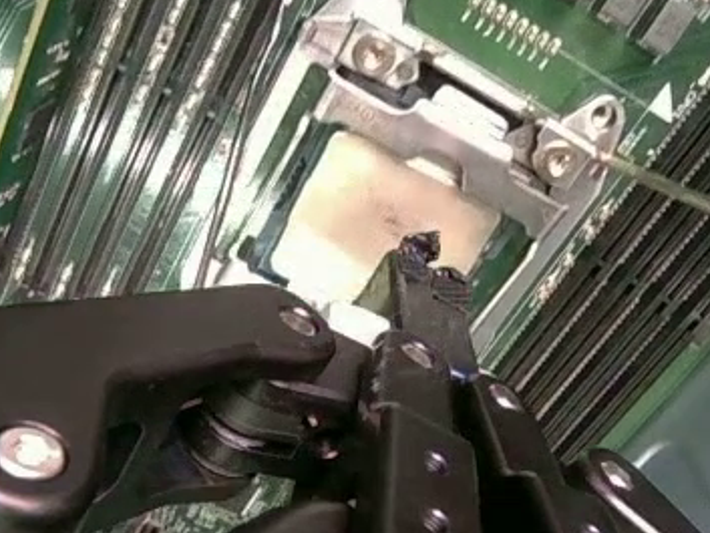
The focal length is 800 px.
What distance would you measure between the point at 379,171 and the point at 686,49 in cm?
7.0

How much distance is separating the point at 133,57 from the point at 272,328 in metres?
0.088

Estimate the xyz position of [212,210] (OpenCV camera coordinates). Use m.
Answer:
(-0.033, -0.013, 0.186)

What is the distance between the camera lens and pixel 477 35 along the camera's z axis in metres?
0.171

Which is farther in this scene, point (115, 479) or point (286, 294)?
point (286, 294)

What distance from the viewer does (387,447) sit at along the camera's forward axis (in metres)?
0.091

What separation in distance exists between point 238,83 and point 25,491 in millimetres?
124

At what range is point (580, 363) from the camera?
20.4cm

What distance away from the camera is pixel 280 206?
184 mm

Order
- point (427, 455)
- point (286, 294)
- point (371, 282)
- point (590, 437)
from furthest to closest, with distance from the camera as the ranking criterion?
1. point (590, 437)
2. point (371, 282)
3. point (286, 294)
4. point (427, 455)

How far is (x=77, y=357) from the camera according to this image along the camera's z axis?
3.26 inches

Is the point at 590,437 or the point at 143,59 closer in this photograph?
the point at 143,59

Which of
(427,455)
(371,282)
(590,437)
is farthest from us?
(590,437)

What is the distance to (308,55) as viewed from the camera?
17.1 cm

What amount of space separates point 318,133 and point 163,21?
0.128 ft

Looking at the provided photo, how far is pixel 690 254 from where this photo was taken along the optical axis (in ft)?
0.619

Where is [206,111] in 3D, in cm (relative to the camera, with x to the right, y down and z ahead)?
(-3.2, -3.3, 17.6)

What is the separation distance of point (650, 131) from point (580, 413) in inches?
2.98

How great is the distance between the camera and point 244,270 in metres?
0.188

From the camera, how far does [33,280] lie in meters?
0.190

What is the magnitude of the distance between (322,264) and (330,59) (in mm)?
45

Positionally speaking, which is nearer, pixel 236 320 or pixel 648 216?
pixel 236 320

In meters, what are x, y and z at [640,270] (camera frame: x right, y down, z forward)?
(0.069, 0.001, 0.191)
